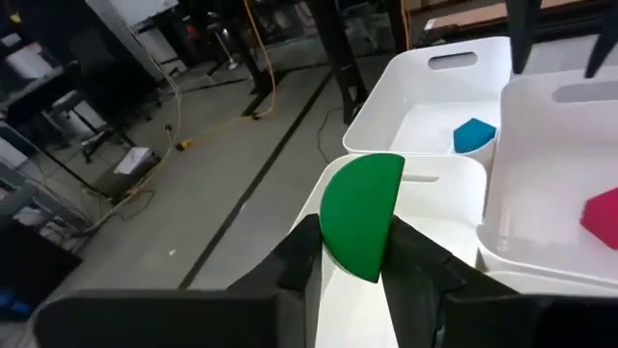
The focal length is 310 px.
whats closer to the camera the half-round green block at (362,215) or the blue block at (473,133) It looks like the half-round green block is nearer.
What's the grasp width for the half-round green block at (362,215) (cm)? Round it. My estimate is 2 cm.
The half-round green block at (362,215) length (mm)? Roughly 36 mm at its longest.
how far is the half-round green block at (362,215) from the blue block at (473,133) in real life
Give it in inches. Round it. Roughly 11 in.
